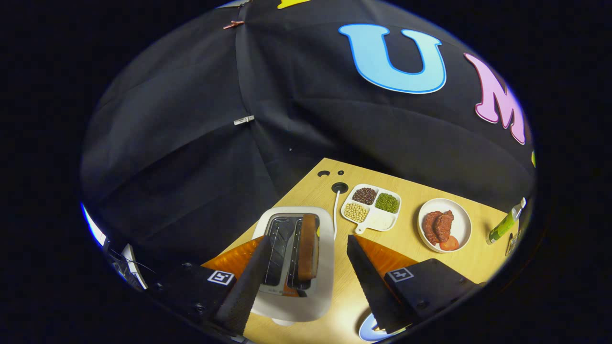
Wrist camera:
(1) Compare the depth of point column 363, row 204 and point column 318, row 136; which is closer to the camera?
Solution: Point column 363, row 204
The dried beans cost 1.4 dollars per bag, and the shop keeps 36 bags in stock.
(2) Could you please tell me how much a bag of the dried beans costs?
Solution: A bag of the dried beans costs 1.4 dollars.
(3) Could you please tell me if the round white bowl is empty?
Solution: No, the round white bowl has reddish-brown food in it.
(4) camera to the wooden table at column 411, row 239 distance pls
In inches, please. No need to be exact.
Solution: Approximately 12 in
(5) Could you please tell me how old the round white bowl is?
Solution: Sorry, the photo can't show that.
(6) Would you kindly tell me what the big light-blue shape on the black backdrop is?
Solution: The letter U
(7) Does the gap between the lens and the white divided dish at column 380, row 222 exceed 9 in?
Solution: Yes
